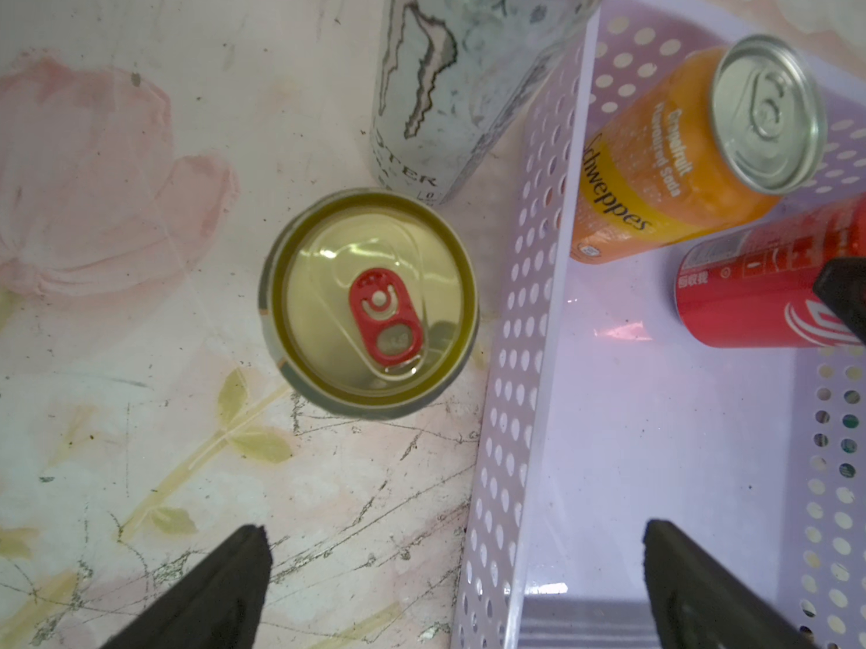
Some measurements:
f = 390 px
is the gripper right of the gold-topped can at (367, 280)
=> Yes.
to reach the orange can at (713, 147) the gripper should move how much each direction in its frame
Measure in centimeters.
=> right by 9.0, up by 7.8 and forward by 8.6
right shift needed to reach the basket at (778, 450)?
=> Yes.
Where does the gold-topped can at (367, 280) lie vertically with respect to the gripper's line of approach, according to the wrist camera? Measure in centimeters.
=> up by 5.1
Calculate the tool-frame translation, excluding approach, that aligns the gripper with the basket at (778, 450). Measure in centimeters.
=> right by 23.4 and down by 11.7
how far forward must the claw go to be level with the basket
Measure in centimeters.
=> 15.2
